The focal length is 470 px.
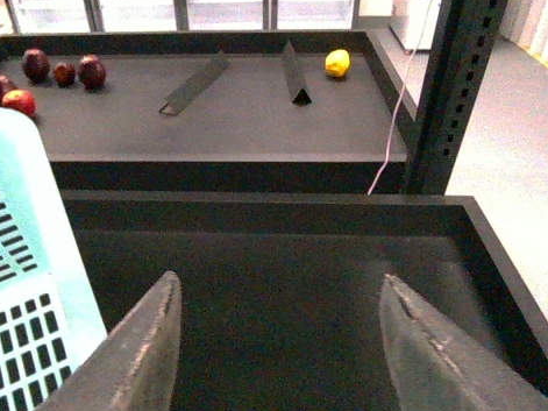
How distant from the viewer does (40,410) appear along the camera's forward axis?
0.200 ft

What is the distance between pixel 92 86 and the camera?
47.14 inches

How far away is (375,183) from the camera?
83.3 cm

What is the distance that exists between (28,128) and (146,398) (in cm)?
28.5

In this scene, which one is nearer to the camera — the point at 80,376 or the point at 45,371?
the point at 80,376

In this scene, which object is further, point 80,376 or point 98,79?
point 98,79

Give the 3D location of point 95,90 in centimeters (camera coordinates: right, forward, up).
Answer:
(-47.7, 120.0, 30.9)

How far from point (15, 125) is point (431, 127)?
606mm

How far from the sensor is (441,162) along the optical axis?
2.460 ft

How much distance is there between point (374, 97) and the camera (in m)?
1.185

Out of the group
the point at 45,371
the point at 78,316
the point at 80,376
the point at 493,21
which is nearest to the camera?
the point at 80,376

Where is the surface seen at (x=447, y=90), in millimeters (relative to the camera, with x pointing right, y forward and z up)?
(249, 678, 167)

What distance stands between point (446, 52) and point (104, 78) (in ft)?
2.925

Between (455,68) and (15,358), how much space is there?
63.2 cm

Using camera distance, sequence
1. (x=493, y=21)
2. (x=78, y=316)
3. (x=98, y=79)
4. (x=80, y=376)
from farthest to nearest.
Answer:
1. (x=98, y=79)
2. (x=493, y=21)
3. (x=78, y=316)
4. (x=80, y=376)

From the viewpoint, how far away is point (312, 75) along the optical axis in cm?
129.4

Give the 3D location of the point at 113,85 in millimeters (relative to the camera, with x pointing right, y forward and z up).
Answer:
(-437, 1220, 326)

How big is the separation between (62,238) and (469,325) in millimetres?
578

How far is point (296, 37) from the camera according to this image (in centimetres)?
139.5

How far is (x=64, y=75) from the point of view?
1212 millimetres

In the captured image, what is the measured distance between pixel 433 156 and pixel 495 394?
28.25 inches

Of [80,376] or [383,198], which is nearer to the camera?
[80,376]

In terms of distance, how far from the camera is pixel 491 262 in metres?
0.675
